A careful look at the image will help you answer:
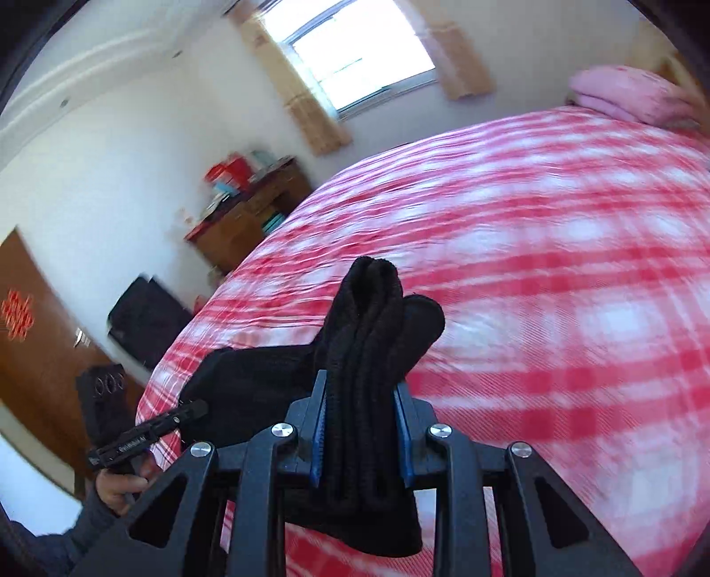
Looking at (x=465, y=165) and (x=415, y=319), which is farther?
(x=465, y=165)

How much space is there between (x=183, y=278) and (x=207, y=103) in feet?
6.59

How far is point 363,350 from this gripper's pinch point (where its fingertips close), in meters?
0.03

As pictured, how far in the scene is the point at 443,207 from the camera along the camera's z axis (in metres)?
0.49

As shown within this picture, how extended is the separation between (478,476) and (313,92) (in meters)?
2.53

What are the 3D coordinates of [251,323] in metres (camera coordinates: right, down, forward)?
(-0.211, 0.037, 0.520)

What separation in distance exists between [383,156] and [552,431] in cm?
135.8

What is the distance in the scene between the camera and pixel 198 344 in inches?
22.39

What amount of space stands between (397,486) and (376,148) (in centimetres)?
244.9

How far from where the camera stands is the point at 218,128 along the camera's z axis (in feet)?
7.29

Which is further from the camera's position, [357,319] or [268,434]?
[357,319]

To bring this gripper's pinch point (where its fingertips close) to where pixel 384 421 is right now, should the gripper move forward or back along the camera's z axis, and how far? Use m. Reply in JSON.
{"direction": "back", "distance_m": 0.038}

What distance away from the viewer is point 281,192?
2.27 m

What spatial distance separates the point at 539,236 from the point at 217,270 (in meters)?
2.40

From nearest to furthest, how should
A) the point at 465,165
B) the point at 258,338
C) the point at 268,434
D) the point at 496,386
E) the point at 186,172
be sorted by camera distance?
the point at 268,434 → the point at 496,386 → the point at 258,338 → the point at 465,165 → the point at 186,172

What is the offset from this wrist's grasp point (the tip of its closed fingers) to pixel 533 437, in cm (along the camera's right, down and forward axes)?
(12.8, 6.0, 2.2)

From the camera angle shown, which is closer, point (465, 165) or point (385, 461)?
point (385, 461)

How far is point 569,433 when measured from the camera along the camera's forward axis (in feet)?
0.44

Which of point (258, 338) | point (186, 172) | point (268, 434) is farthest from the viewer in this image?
point (186, 172)

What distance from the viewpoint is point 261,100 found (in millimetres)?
1995

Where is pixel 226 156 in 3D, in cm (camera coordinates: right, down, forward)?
(-136.5, -155.8, 231.6)

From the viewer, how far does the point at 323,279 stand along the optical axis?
506 mm

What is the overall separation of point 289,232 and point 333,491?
2.896 ft

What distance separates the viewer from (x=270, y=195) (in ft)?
7.14

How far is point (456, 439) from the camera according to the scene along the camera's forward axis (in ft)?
0.23

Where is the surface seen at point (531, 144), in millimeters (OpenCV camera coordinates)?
(477, -437, 534)

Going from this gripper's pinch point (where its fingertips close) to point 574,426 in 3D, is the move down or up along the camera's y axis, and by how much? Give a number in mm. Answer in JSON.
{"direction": "down", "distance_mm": 51}
